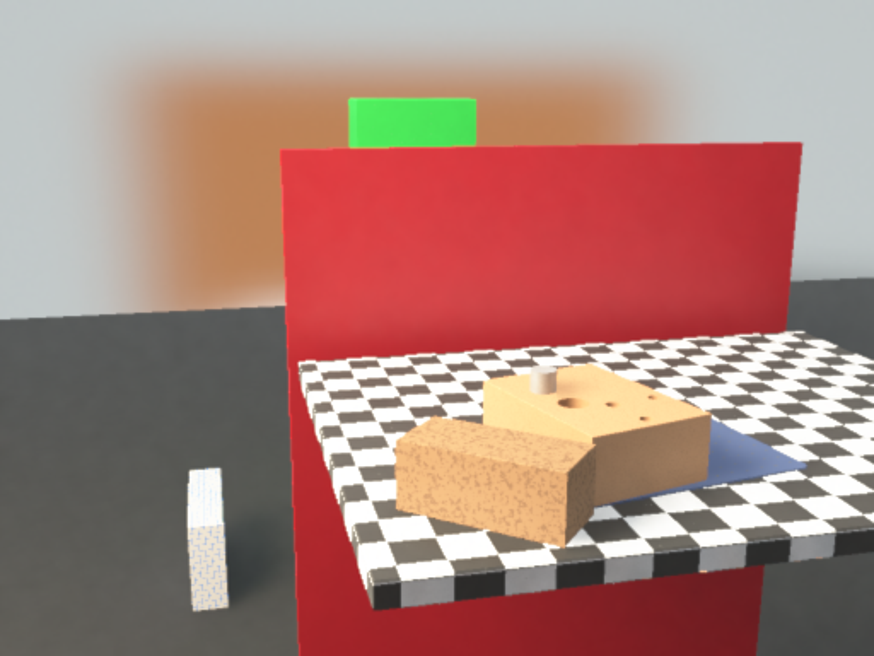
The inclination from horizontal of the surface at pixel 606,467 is 90 degrees.
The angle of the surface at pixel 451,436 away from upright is 90 degrees.
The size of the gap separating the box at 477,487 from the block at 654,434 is 0.9 centimetres.
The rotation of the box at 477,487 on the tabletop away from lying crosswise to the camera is 28 degrees.
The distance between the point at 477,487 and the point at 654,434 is 18.9 centimetres.
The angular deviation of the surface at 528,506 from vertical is 0 degrees.
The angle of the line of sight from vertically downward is 76 degrees.
